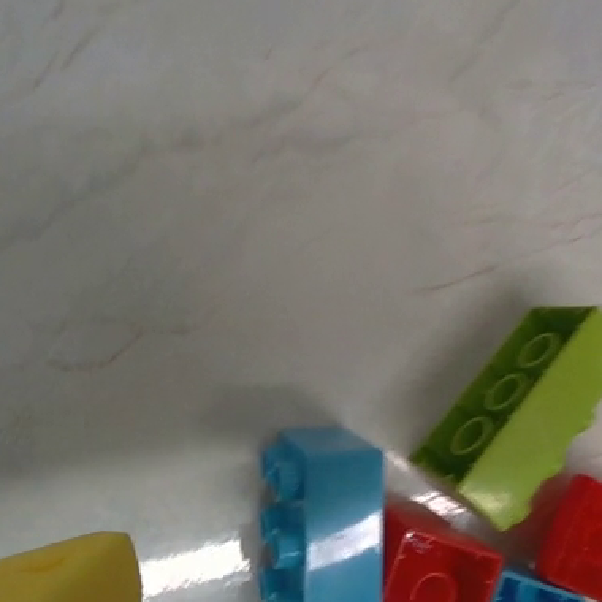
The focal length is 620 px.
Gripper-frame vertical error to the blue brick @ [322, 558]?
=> down: 3.7 cm
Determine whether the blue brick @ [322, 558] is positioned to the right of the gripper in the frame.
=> no
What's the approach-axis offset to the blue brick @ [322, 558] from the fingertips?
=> approximately 3.7 cm
